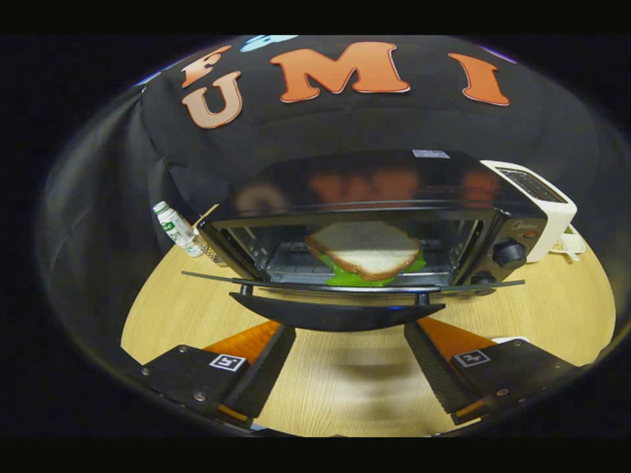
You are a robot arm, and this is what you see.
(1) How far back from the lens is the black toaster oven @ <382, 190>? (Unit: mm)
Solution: 208 millimetres.
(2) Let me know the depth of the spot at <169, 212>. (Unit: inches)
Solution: It's 18.6 inches away.
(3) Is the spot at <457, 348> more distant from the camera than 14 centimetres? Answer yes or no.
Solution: no
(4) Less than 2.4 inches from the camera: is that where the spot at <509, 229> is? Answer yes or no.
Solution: no
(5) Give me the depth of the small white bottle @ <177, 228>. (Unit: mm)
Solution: 500 millimetres, roughly.
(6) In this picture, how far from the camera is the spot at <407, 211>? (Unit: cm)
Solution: The depth is 17.0 centimetres.
